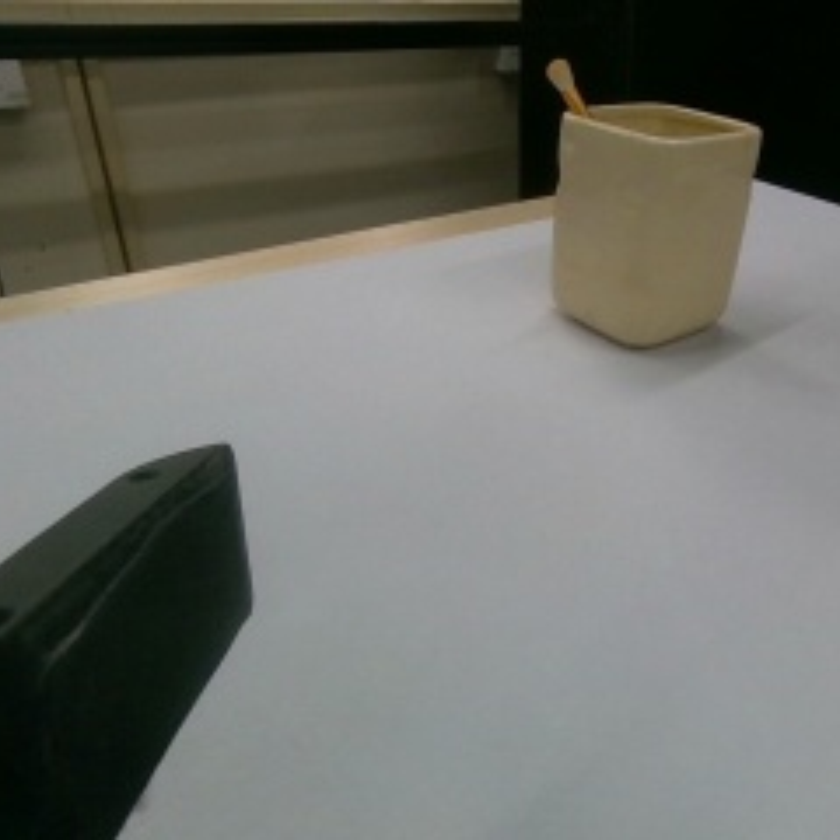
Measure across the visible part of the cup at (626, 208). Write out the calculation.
True size ~ 10.1 cm
Opposite edges: (553, 196), (743, 229)
Apparent size = sqrt((743 - 553)**2 + (229 - 196)**2) = 193 px
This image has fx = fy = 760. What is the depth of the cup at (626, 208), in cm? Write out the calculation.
Distance = focal length * true size / apparent size = 760 * 10.1 / 193 = 39.8 cm
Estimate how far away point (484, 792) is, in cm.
19.0
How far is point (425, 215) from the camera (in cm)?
181.8
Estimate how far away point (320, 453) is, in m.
0.311
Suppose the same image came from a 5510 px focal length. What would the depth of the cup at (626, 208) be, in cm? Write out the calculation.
Distance = focal length * true size / apparent size = 5510 * 10.1 / 193 = 288.3 cm
